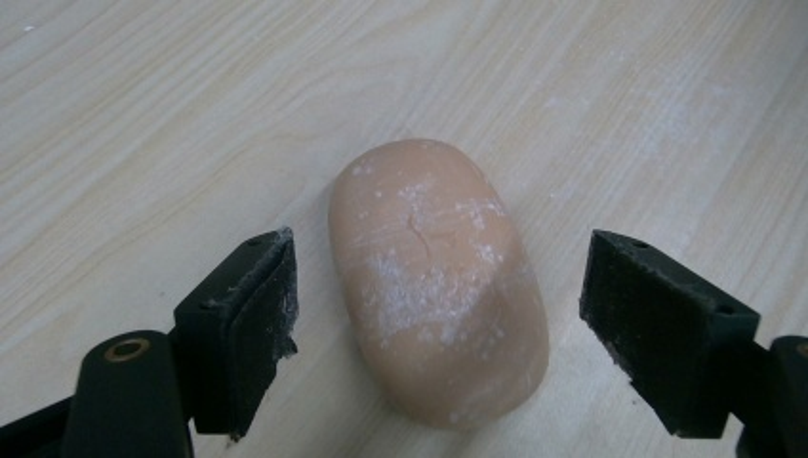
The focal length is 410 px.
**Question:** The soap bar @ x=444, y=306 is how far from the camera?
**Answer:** 11 centimetres.

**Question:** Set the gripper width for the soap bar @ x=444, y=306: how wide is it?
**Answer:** 6 centimetres.

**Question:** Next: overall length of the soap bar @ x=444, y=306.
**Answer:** 9 centimetres.

